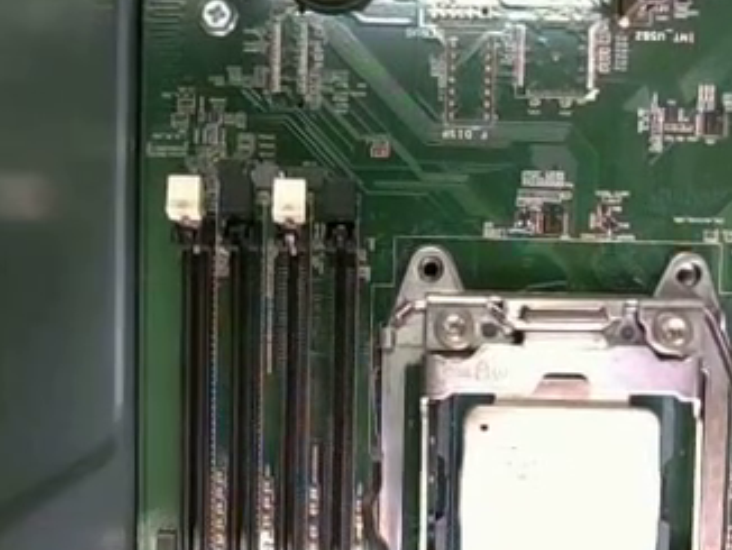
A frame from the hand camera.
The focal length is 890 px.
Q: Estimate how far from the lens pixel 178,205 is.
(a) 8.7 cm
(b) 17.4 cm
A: (b)
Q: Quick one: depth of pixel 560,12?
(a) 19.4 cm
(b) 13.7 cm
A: (a)
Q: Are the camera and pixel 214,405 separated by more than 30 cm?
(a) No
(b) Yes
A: (a)
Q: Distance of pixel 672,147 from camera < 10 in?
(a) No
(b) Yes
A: (b)
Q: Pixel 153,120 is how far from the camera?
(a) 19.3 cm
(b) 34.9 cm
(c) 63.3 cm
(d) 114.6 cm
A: (a)
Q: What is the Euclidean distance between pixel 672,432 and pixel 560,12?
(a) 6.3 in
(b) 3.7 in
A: (b)
